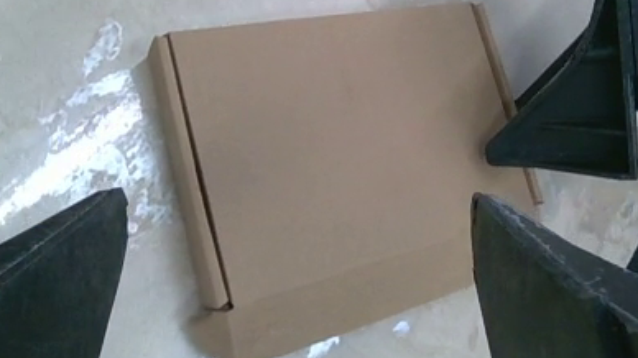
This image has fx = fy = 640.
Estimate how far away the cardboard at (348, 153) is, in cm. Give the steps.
Physical size ~ 15.7 cm
Edge pixels: (326, 18), (375, 318)
Size in pixels = sqrt((375 - 326)**2 + (318 - 18)**2) = 304 px
Distance = focal length * physical size / size in pixels = 640 * 15.7 / 304 = 33.1 cm
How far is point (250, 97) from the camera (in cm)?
31.7
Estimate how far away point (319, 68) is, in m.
0.339
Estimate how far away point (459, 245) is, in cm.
34.9
